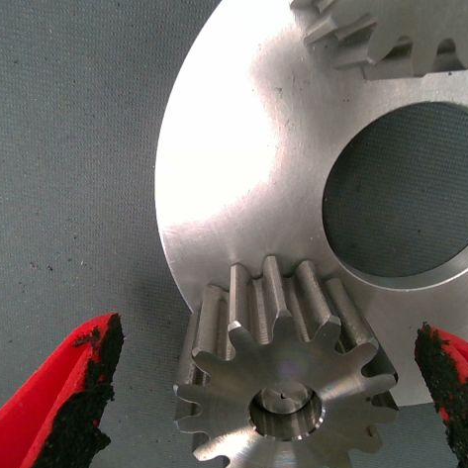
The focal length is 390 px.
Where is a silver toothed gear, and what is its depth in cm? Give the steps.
Position in the image: (285, 381)
Edges: (180, 365), (391, 365)
Size in the image = 391 - 180 = 211 px
Physical size: about 4.6 cm
Distance from the camera = focal length * physical size / size in the image = 390 * 4.6 / 211 = 8.5 cm
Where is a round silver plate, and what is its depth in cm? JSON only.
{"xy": [261, 118], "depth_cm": 9.0}
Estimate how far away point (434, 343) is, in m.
0.088
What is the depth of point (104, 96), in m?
0.100
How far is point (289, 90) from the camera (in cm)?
8.8
